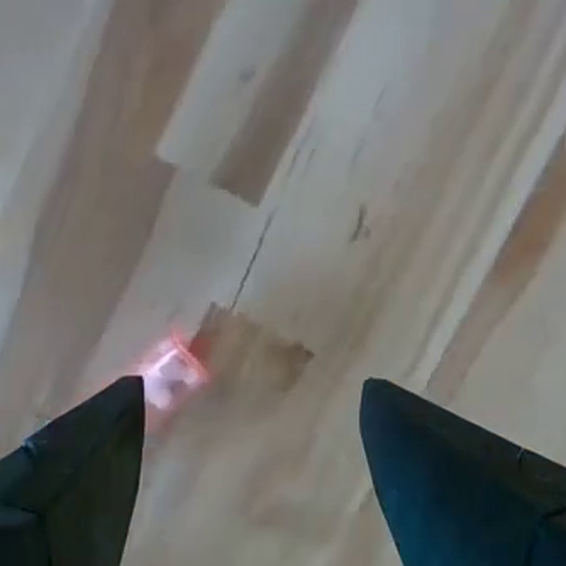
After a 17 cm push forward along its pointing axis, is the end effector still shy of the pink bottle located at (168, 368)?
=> No
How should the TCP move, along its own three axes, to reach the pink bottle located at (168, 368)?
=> 2.9 cm to the left / 4.5 cm down / 10.9 cm forward
